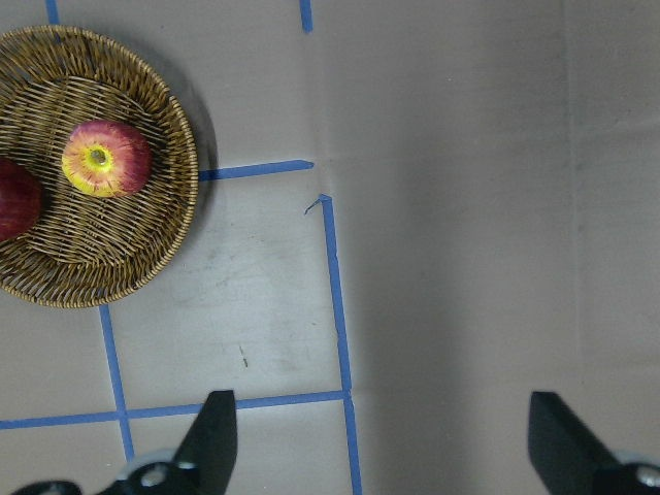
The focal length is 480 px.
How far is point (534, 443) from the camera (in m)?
0.14
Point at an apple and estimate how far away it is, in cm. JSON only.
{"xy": [106, 157], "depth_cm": 39.8}
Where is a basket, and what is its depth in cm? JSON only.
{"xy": [93, 250], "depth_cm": 47.2}
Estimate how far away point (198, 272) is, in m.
0.48
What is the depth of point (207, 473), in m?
0.12
